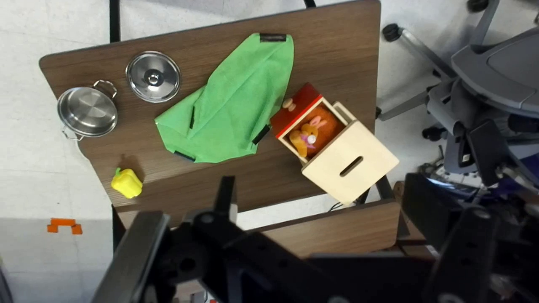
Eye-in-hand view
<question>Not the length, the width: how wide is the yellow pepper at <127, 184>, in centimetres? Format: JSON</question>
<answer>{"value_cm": 6.7}</answer>
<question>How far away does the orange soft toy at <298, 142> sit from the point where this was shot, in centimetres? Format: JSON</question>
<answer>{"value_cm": 55.7}</answer>
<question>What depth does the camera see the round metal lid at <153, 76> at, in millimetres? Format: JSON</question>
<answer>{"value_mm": 579}</answer>
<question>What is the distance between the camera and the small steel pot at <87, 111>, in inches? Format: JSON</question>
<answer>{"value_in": 23.3}</answer>
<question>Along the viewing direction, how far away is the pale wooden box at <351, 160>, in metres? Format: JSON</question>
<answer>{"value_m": 0.563}</answer>
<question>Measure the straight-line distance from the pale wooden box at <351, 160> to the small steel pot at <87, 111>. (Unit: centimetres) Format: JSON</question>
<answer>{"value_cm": 50.8}</answer>
